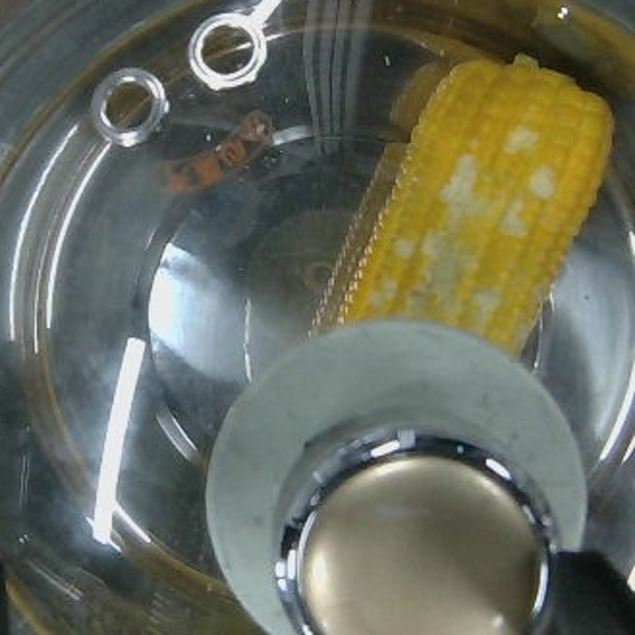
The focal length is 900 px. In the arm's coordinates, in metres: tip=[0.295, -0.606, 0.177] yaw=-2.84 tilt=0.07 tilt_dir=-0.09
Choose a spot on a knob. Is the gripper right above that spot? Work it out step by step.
Knob: at (414, 570)
Going straight down, the gripper lands at: (272, 574)
Gap right in the picture ~ 0.022 m
Gap up in the picture ~ 0.009 m
Picture right, in the arm's axes = (cos(yaw), sin(yaw)) = (cos(-2.84), sin(-2.84)) = (-0.955, -0.297)
Picture up, in the arm's axes = (-sin(yaw), cos(yaw)) = (0.297, -0.955)
Move = gap right * picture right + gap up * picture up = 0.022 * (-0.955, -0.297) + 0.009 * (0.297, -0.955) = (-0.018, -0.015) m
New position = tip + move = (0.295, -0.606) + (-0.018, -0.015) = (0.277, -0.621) m
Distance to move = sqrt((-0.018)**2 + (-0.015)**2) = 0.023 m
Lined up (within 0.02 m)? 0.023 >= 0.02, so no
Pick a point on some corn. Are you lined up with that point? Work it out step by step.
Corn: at (485, 201)
Going straight down, the gripper lands at: (272, 574)
Gap right in the picture ~ 0.055 m
Gap up in the picture ~ 0.062 m
Picture right, in the arm's axes = (cos(yaw), sin(yaw)) = (cos(-2.84), sin(-2.84)) = (-0.955, -0.297)
Picture up, in the arm's axes = (-sin(yaw), cos(yaw)) = (0.297, -0.955)
Move = gap right * picture right + gap up * picture up = 0.055 * (-0.955, -0.297) + 0.062 * (0.297, -0.955) = (-0.034, -0.076) m
New position = tip + move = (0.295, -0.606) + (-0.034, -0.076) = (0.261, -0.682) m
Distance to move = sqrt((-0.034)**2 + (-0.076)**2) = 0.083 m
Lined up (within 0.02 m)? 0.083 >= 0.02, so no
